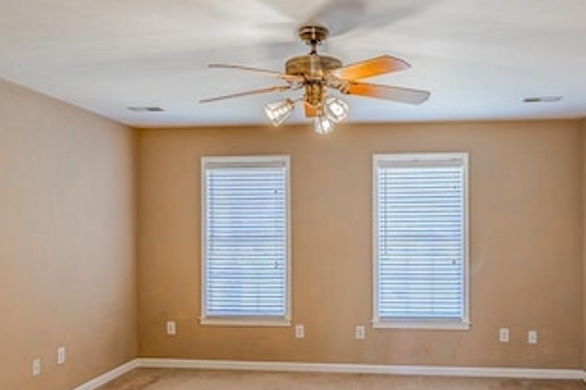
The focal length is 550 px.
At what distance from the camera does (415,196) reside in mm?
5390

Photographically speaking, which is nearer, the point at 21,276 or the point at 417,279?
the point at 21,276

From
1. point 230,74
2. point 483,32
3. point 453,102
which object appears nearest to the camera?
point 483,32

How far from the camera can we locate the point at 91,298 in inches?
202

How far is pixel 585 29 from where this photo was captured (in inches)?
109

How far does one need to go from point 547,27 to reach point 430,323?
328 cm

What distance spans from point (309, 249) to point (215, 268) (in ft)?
3.32

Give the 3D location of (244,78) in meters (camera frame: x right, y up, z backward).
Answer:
(-0.32, 0.80, -3.92)

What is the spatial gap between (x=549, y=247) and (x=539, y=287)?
1.29ft

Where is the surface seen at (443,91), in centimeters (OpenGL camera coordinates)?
(116, 78, -414)

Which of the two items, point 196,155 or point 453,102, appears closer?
point 453,102

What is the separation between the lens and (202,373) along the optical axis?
552 cm

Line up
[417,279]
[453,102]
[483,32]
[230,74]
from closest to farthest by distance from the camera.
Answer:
[483,32] → [230,74] → [453,102] → [417,279]

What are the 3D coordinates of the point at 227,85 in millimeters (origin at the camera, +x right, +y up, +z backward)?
(-455, 782, -4135)

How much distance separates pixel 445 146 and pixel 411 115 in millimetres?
523

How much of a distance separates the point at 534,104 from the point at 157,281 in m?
4.06

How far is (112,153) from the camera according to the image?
5569 mm

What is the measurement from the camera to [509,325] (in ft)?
16.7

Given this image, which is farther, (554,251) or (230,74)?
(554,251)

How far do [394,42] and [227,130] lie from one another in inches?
120

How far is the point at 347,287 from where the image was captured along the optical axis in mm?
5464

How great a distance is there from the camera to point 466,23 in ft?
8.98

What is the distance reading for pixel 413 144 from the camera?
5.40 meters
